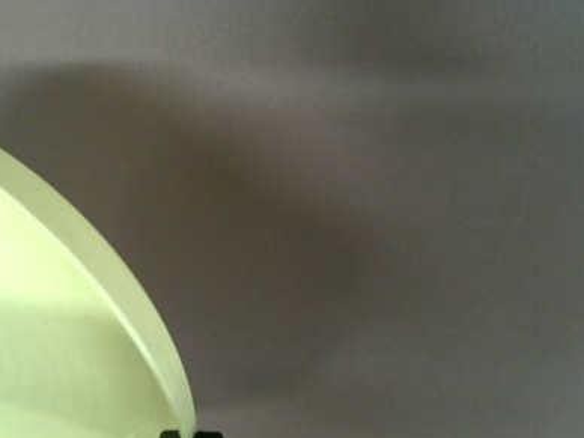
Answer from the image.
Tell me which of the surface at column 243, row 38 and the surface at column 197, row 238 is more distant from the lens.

The surface at column 197, row 238

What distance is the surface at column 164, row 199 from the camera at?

262 millimeters

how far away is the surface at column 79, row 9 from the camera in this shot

233 millimeters

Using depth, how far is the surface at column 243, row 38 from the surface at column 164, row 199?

79 millimeters

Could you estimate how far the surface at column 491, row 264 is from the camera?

257 millimeters

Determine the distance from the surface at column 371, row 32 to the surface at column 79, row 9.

117 millimeters

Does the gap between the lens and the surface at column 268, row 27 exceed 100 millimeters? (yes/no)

Yes

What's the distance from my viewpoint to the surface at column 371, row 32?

225 millimeters

